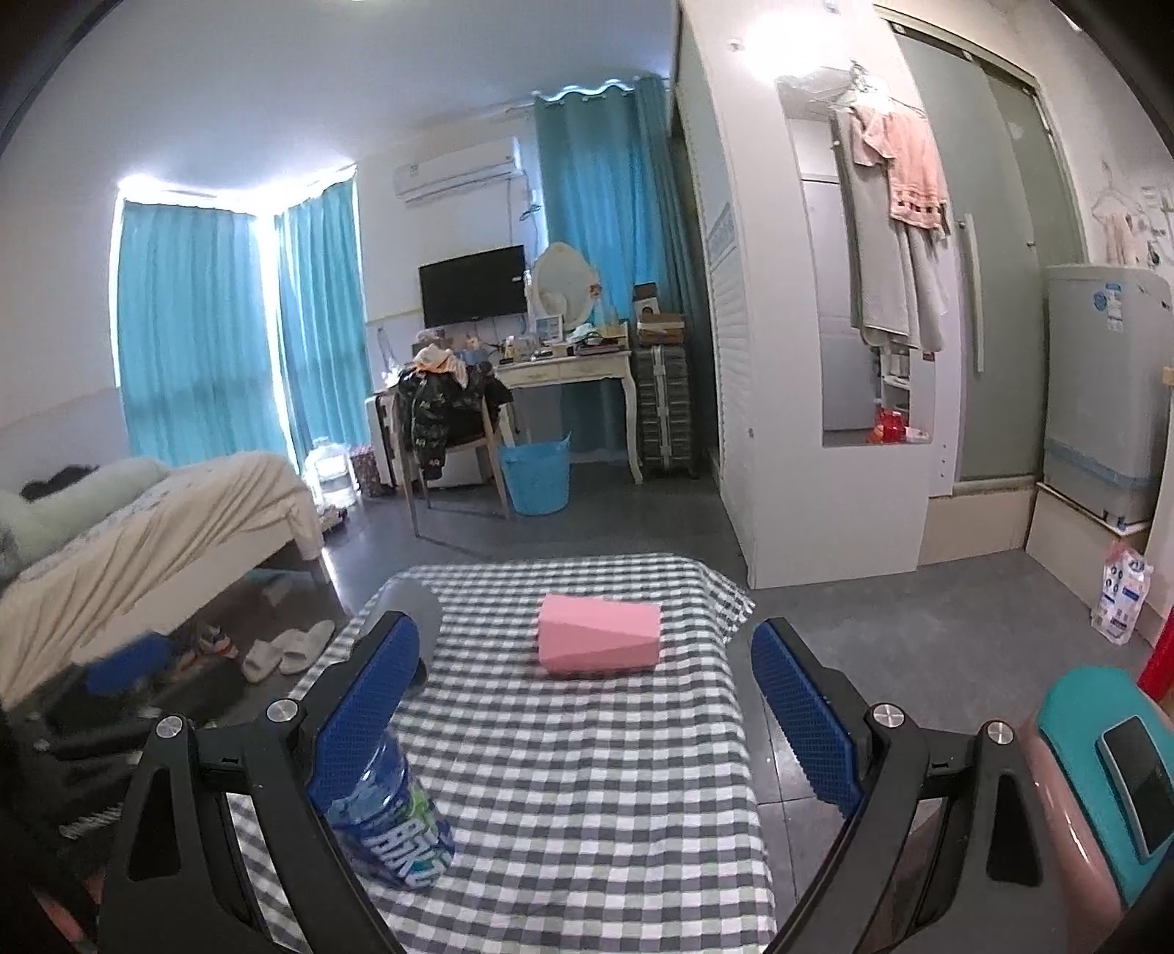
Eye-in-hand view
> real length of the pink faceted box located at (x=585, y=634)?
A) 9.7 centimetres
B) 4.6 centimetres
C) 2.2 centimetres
A)
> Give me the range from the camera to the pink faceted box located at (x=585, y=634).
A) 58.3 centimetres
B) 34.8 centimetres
B)
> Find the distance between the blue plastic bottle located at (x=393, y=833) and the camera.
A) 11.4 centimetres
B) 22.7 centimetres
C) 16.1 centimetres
C)
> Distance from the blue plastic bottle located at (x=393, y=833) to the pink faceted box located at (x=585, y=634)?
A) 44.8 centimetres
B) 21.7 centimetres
B)
